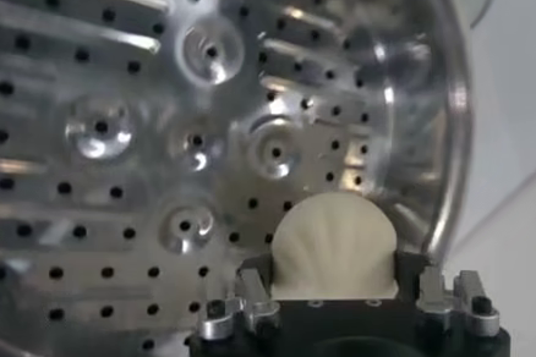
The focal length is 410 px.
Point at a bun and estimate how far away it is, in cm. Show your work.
Pixel: (332, 242)
Edges: (271, 246), (395, 246)
Size in the image = 395 - 271 = 124 px
Actual size ≈ 7.0 cm
Depth = focal length × actual size / size in the image = 410 × 7.0 / 124 = 23.1 cm
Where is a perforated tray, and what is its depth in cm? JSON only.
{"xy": [107, 122], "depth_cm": 21.7}
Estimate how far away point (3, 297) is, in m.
0.205
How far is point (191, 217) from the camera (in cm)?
24.7
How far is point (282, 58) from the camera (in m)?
0.260
